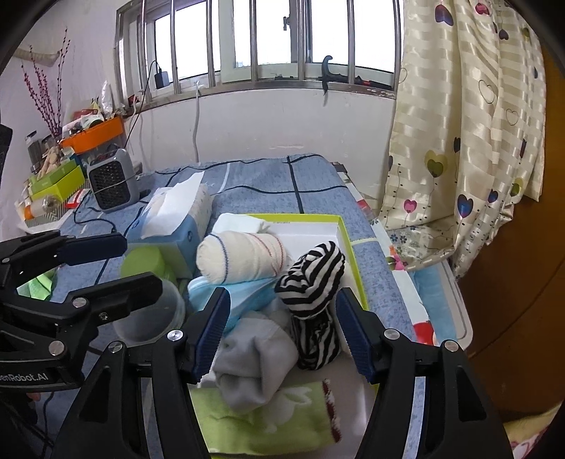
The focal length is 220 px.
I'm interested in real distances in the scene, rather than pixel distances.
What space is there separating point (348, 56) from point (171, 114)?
1.935 ft

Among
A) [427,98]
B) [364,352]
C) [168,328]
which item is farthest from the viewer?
[427,98]

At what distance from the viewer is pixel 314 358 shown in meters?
0.150

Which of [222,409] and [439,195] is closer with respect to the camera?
[222,409]

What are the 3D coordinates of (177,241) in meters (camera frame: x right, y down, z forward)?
(-0.108, 0.004, 0.210)

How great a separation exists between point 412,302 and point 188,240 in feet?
0.852

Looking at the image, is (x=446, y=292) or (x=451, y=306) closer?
(x=451, y=306)

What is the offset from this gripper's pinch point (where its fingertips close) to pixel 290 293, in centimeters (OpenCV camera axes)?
(0.7, 0.6, 3.4)

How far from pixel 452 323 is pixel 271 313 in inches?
25.54

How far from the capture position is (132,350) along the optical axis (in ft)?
0.211

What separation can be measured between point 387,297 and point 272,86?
0.598 meters

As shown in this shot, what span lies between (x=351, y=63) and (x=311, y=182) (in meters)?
0.390

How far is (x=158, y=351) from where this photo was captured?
0.205ft

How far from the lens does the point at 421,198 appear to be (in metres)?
0.528

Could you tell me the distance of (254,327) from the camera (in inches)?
5.61

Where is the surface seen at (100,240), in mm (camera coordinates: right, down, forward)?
(-129, 2, 116)

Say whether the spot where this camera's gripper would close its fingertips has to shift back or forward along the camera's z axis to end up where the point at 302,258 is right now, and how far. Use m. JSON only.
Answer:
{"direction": "forward", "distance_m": 0.066}

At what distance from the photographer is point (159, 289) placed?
10.2 cm

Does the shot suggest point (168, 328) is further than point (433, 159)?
No

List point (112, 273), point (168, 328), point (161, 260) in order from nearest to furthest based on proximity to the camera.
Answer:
1. point (168, 328)
2. point (161, 260)
3. point (112, 273)

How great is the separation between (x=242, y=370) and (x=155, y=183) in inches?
20.13

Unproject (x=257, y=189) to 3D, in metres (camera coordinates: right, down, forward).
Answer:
(-0.045, -0.090, 0.407)

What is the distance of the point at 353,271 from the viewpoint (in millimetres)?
215

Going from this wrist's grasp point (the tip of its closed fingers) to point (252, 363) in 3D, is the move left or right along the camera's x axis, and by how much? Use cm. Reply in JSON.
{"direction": "left", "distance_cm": 1.9}

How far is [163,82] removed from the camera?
548 millimetres

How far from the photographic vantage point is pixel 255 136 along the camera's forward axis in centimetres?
61.3

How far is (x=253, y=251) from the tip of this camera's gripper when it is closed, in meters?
0.061
